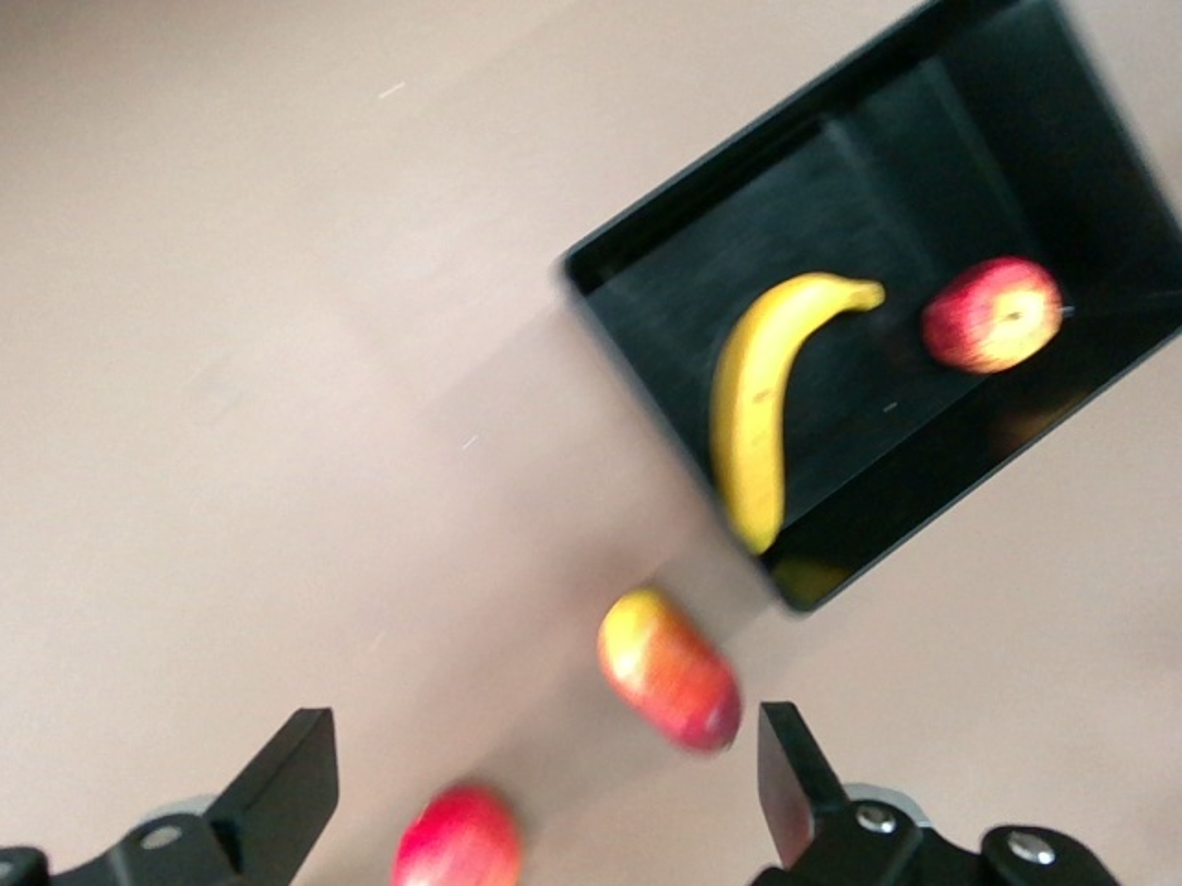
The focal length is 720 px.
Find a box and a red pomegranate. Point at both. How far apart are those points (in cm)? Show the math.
Box: pixel (628, 277), depth ≈ 47.1 cm
Red pomegranate: pixel (458, 840), depth ≈ 43.7 cm
Offset across the image ≈ 37.0 cm
Depth offset = 47.1 - 43.7 = 3.4 cm
Distance = √(offset across the image² + depth offset²) = √(37.0² + 3.4²) = 37.2 cm
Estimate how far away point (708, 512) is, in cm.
49.6
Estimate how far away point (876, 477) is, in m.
0.488
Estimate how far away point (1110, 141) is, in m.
0.425
